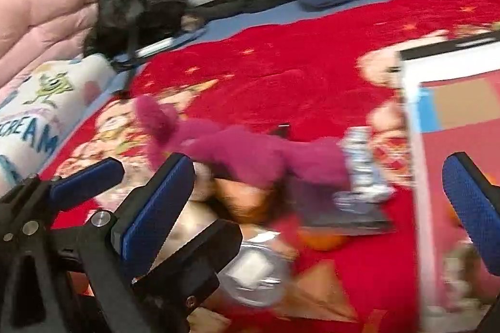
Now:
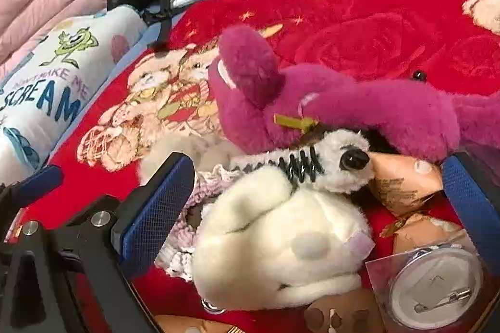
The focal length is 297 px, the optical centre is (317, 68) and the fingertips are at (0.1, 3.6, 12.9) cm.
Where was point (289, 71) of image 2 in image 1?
[181, 123]
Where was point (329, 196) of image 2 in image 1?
[193, 203]
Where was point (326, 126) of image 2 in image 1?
[195, 161]
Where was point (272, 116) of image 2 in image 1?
[166, 154]
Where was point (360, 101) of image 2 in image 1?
[214, 145]
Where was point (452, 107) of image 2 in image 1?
[270, 152]
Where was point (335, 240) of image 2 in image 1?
[188, 229]
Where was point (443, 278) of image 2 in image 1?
[254, 268]
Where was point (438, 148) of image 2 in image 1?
[257, 179]
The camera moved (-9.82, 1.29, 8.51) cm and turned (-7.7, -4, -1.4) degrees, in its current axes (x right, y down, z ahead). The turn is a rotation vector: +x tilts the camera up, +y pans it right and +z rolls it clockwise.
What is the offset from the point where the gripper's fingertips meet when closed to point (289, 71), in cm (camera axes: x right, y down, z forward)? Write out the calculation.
Same point in image 1: (181, 123)
Lens distortion: too large to triangulate
Depth ≈ 19.0 cm
Right of the camera = (x - centre x) · depth / focal length = (289 - 317) · 19.0 / 297 = -1.8 cm
Down from the camera = (y - centre y) · depth / focal length = (71 - 68) · 19.0 / 297 = 0.2 cm
From the fingertips = (right, down, depth) - fingertips = (-1.8, 0.2, 19.0) - (0.1, 3.6, 12.9) = (-1.9, -3.4, 6.1) cm
If I closed now, would that point be between the fingertips? no
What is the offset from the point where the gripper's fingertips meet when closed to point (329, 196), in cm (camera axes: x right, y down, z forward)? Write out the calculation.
Same point in image 1: (193, 203)
Lens distortion: too large to triangulate
Depth ≈ 14.0 cm
Right of the camera ≈ 0.6 cm
Down from the camera ≈ 6.5 cm
From the fingertips = (right, down, depth) - fingertips = (0.6, 6.5, 14.0) - (0.1, 3.6, 12.9) = (0.5, 2.9, 1.1) cm
If I closed now, would that point be between the fingertips? no
